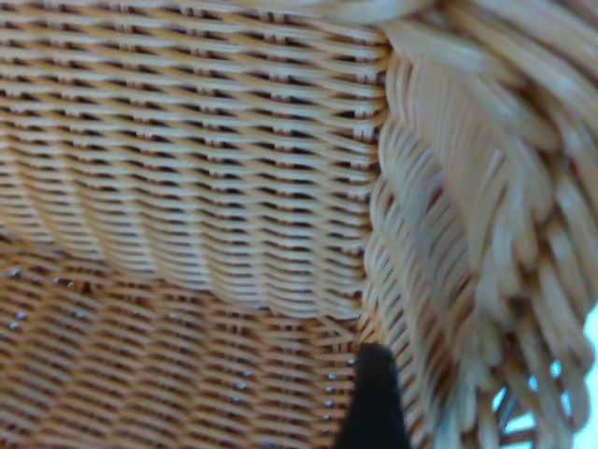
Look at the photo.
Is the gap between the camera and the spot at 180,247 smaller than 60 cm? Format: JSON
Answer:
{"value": true}
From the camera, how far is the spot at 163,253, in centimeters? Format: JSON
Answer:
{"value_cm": 32}
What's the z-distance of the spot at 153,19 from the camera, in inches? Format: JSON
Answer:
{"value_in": 10}
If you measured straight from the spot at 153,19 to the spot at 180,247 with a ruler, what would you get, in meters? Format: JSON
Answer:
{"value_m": 0.12}
